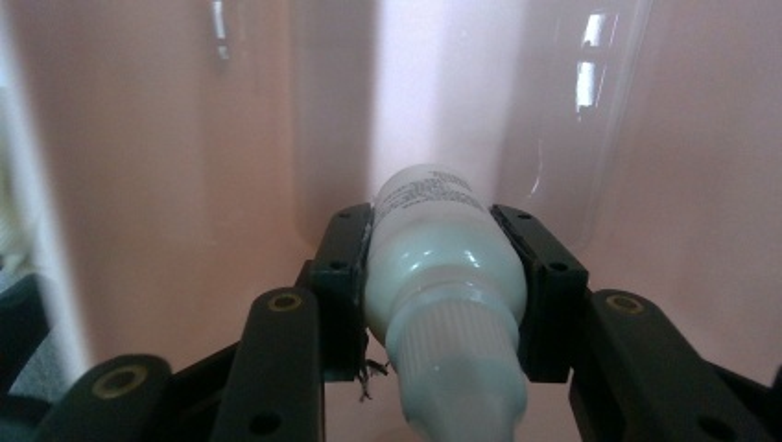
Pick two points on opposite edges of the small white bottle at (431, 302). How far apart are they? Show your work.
Real span ≈ 3.1 cm
Endpoints: (366, 302), (524, 302)
Apparent span = 524 - 366 = 158 px
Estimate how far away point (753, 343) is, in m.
0.215
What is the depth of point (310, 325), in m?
0.066
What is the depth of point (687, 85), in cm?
16.5
